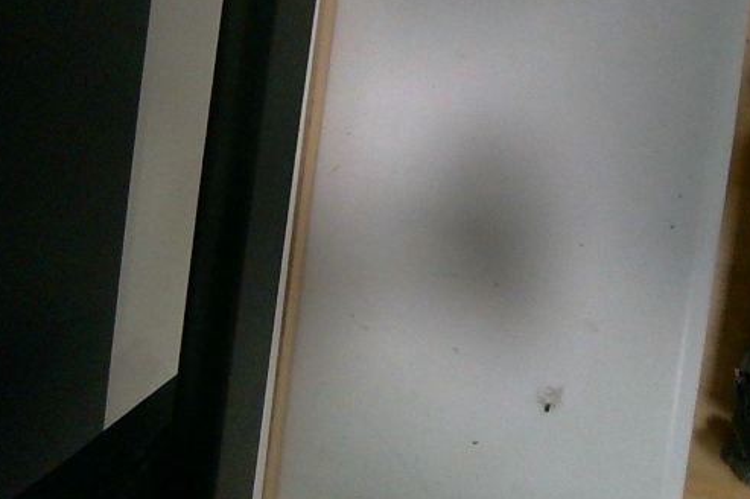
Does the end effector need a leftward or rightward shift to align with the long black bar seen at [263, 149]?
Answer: The long black bar seen at [263, 149]? left.
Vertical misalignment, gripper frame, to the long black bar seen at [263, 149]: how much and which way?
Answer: 39 mm up.
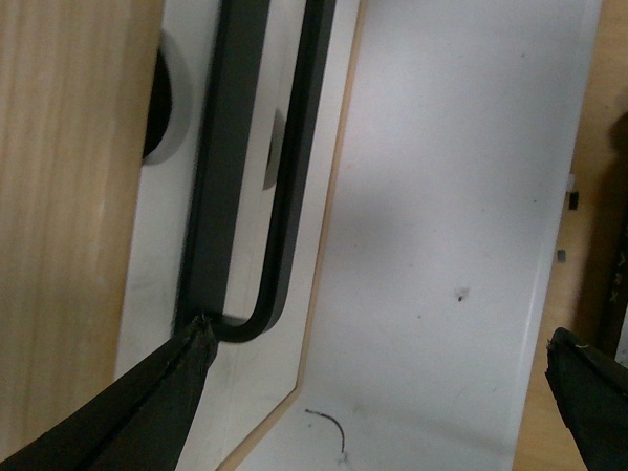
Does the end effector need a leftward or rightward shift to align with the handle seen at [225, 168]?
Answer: The handle seen at [225, 168]? left.
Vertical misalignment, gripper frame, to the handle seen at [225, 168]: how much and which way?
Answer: 15 mm up.
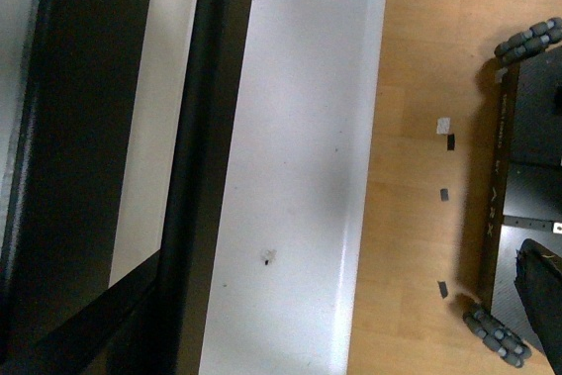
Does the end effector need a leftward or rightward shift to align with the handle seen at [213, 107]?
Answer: The handle seen at [213, 107]? left.
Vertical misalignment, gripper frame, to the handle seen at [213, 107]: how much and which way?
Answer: 39 mm up.
